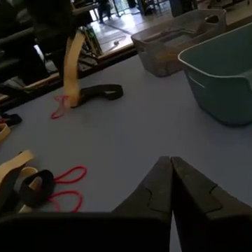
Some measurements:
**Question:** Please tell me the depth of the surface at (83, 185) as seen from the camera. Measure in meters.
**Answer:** about 0.296 meters

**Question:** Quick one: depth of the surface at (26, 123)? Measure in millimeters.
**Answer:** about 538 millimeters

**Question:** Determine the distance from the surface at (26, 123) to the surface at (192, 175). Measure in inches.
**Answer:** about 20.5 inches

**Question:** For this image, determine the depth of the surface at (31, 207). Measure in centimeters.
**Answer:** about 28.7 centimeters

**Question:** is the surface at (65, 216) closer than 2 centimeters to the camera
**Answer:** no

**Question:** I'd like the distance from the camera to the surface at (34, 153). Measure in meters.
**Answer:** about 0.411 meters

